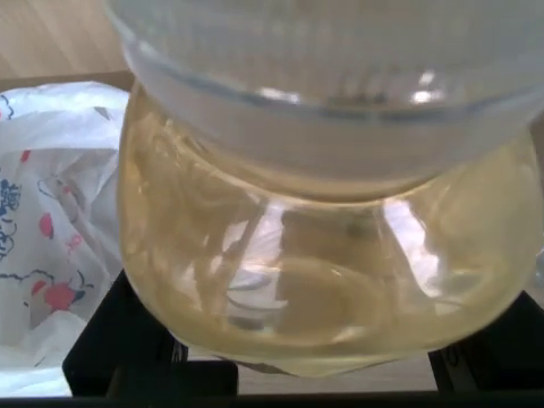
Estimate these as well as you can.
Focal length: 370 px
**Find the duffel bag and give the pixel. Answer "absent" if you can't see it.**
absent

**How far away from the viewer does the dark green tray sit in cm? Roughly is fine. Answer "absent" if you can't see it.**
absent

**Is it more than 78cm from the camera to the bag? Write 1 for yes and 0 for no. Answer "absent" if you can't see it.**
0

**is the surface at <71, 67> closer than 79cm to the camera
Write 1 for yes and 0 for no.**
1

